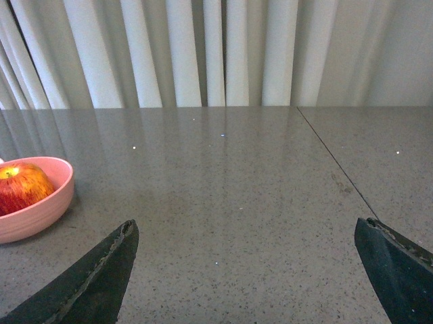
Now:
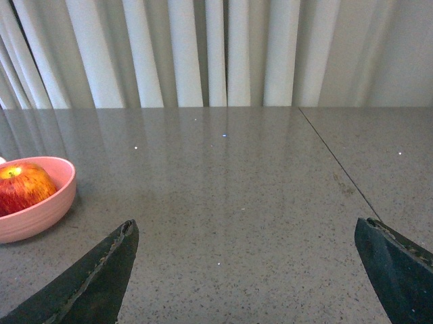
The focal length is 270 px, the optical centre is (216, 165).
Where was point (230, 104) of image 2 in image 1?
[228, 104]
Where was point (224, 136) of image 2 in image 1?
[222, 135]
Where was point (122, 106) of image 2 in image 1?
[120, 106]
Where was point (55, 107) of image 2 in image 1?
[53, 108]
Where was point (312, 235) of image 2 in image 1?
[309, 234]
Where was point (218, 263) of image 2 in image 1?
[216, 262]
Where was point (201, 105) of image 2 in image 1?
[199, 105]
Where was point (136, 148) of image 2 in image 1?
[134, 148]
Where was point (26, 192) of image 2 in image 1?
[24, 192]
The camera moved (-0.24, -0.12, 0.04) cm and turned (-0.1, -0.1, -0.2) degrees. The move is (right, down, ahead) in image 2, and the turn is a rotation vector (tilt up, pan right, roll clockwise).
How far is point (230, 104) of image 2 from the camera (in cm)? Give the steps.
Same point in image 1: (228, 104)
Lens distortion: small
Without the rotation = (228, 104) rotated by (0.1, 0.1, 0.2) degrees = (229, 104)
Disparity in x = 229 - 230 = -1 px, too small to triangulate
Estimated depth ≈ 70.9 cm
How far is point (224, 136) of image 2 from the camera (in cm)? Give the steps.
Same point in image 1: (222, 135)
Lens distortion: small
Without the rotation = (222, 135) rotated by (0.1, 0.1, 0.2) degrees = (223, 135)
Disparity in x = 223 - 224 = -1 px, too small to triangulate
Estimated depth ≈ 55.1 cm
